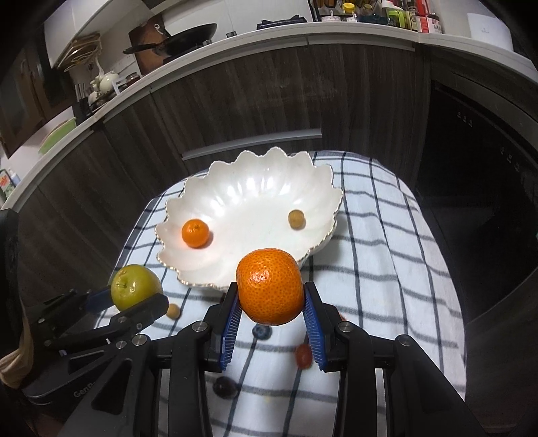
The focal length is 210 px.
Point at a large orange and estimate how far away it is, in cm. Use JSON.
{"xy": [268, 275], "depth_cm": 9.9}
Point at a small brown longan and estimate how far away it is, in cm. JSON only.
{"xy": [296, 217], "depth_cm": 29.9}
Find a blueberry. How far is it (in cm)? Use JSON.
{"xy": [225, 387], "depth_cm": 16.8}
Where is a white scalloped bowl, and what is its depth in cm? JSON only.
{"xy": [245, 199], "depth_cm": 38.8}
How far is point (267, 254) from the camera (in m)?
0.108
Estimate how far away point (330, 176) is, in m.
0.290
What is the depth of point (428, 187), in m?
0.613
